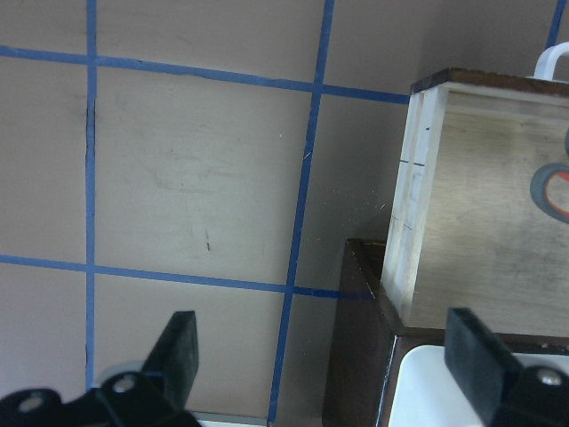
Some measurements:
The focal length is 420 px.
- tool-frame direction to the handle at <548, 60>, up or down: up
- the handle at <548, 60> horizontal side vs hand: right
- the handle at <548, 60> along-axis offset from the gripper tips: 17.3 centimeters
